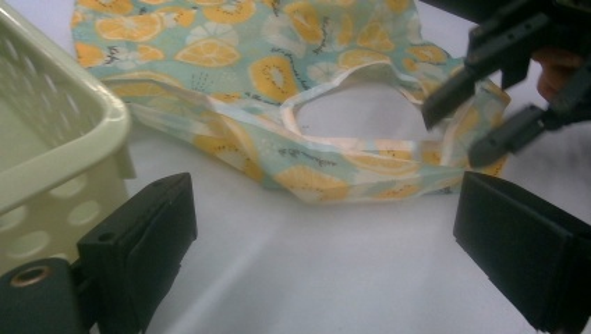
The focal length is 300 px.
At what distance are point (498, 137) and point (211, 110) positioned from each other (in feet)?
0.524

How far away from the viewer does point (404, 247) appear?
0.177 meters

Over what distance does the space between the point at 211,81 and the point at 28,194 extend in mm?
176

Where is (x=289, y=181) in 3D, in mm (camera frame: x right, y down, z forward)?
(-4, 8, 166)

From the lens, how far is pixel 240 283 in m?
0.146

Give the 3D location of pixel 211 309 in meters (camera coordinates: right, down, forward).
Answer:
(-0.038, 0.064, 0.136)

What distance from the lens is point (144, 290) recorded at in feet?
0.210

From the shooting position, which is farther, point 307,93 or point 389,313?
point 307,93

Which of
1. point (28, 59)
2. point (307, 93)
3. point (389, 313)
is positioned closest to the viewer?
point (28, 59)

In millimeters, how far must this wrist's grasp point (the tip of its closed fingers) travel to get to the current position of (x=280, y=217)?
67

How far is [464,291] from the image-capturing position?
0.166 m

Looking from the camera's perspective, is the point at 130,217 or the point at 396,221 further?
the point at 396,221

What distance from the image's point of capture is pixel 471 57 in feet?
0.626

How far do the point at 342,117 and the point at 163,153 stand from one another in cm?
13.6

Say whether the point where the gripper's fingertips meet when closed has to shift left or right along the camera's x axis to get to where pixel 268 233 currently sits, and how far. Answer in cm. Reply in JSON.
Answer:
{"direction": "left", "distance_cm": 2.5}

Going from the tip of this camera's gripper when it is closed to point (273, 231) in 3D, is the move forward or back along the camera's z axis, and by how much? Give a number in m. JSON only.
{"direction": "forward", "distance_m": 0.054}

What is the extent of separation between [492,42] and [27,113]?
27.5cm

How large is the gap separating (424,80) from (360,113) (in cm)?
9.3

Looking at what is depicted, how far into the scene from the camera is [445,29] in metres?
0.418

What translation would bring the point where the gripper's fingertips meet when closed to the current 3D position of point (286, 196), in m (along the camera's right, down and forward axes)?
(-0.015, 0.011, 0.071)

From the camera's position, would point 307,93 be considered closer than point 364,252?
No

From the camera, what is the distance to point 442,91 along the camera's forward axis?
19.8 cm

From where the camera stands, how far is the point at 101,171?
0.303 feet

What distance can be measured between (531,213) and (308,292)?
10.8cm

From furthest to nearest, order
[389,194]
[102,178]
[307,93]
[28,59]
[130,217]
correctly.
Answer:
[307,93]
[389,194]
[28,59]
[102,178]
[130,217]

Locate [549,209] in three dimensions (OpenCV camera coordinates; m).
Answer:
(0.057, 0.010, 0.068)

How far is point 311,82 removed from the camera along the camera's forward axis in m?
0.263
